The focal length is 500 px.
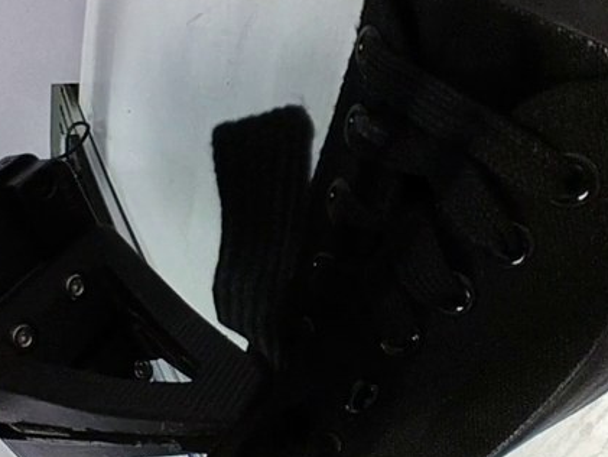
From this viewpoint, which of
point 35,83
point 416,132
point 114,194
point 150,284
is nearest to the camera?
point 416,132

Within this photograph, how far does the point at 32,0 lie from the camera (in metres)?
0.491

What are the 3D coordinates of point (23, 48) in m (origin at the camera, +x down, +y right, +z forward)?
(-0.220, -0.348, 0.522)

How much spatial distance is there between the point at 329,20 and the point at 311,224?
0.300ft

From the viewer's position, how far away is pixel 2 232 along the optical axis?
129 millimetres

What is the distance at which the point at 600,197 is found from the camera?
0.216ft

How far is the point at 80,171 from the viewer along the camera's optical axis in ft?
1.679

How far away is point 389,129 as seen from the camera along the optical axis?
8.8 cm

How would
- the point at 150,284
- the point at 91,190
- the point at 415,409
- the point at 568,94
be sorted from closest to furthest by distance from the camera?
1. the point at 568,94
2. the point at 415,409
3. the point at 150,284
4. the point at 91,190

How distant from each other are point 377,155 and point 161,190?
0.276 m

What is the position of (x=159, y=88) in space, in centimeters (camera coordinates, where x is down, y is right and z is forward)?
(-9.5, -9.9, 32.2)

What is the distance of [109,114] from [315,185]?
0.401m

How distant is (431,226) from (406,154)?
0.013 meters

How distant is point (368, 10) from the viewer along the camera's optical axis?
94mm

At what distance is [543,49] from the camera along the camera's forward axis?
0.204 ft

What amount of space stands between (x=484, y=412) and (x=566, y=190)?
5.1 cm

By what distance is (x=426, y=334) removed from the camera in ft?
0.314

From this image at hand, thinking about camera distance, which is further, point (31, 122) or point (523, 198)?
point (31, 122)

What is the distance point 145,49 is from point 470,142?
1.073 ft

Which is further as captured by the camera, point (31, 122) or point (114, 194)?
point (31, 122)

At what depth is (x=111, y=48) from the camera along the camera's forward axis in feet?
1.401

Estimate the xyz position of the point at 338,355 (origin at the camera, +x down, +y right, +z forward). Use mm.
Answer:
(27, 8, 106)

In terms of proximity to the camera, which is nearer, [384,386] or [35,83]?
[384,386]
